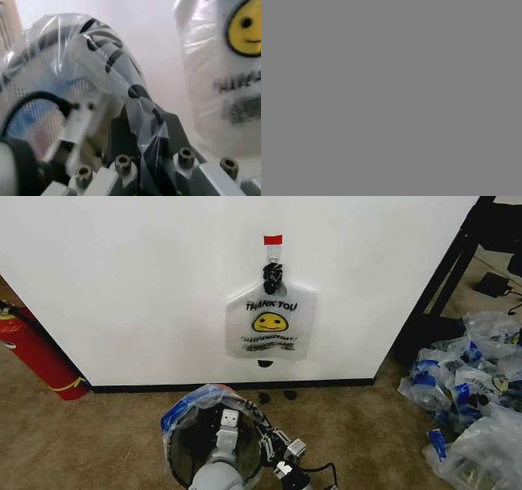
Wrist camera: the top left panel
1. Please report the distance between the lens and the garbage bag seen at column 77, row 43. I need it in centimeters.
About 14 cm.
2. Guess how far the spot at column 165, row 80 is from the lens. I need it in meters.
Looks like 0.51 m.
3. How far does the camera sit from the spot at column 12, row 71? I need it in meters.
Looks like 0.17 m.
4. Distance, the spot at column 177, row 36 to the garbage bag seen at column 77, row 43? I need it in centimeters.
Straight line: 37 cm.
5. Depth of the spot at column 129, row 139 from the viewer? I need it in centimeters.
It's 11 cm away.
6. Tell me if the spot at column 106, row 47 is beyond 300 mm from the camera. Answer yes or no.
No
